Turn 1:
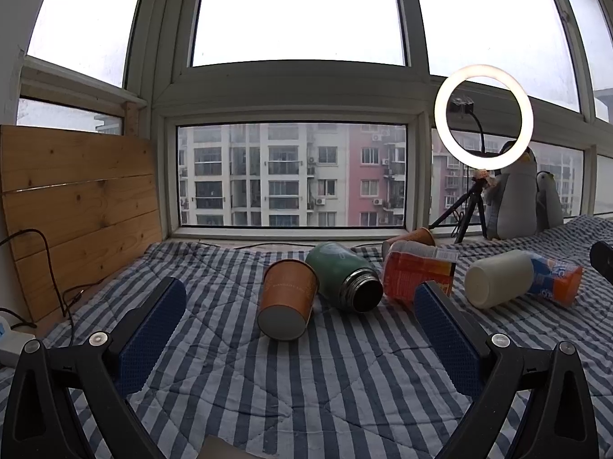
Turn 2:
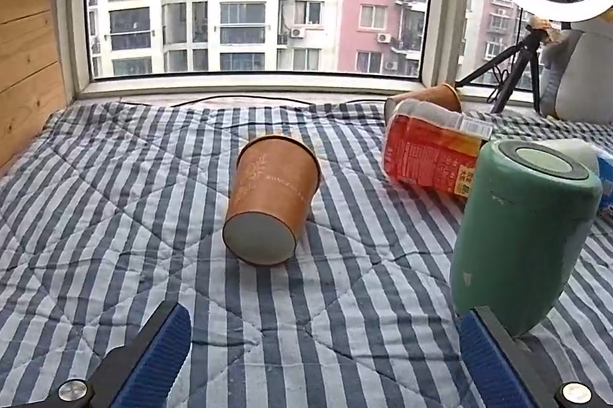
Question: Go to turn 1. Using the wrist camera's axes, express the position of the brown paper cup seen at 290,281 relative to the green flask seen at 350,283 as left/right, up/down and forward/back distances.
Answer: left 7.3 cm, up 1.0 cm and back 1.9 cm

